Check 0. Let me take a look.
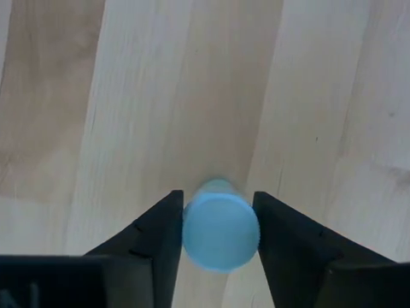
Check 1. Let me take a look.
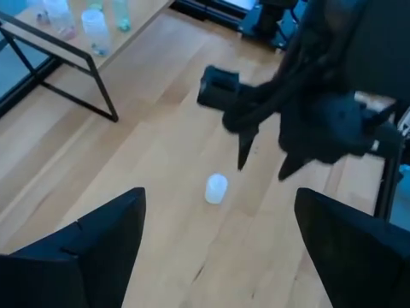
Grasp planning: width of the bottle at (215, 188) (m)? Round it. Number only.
0.03
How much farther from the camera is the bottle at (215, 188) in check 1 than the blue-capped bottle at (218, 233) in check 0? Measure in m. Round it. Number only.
0.36
